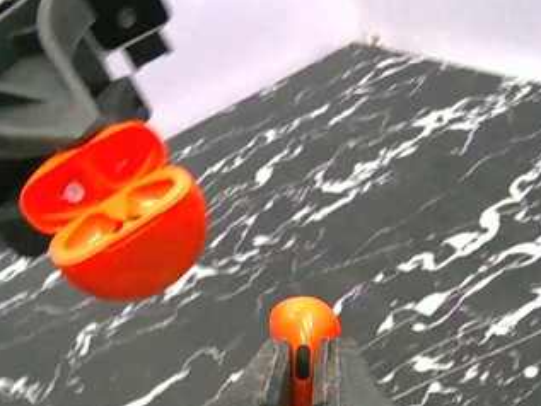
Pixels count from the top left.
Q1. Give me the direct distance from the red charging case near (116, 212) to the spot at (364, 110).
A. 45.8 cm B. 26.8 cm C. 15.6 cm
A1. A.

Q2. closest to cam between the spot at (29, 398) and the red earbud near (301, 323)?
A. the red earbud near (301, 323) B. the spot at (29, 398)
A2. A.

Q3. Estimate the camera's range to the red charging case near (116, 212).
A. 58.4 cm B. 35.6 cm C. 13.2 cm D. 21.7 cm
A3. D.

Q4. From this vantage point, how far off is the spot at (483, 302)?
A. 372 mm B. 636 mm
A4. A.

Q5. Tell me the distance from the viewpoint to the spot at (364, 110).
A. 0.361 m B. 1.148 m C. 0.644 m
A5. C.

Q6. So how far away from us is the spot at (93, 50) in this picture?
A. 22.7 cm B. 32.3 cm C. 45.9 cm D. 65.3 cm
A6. B.

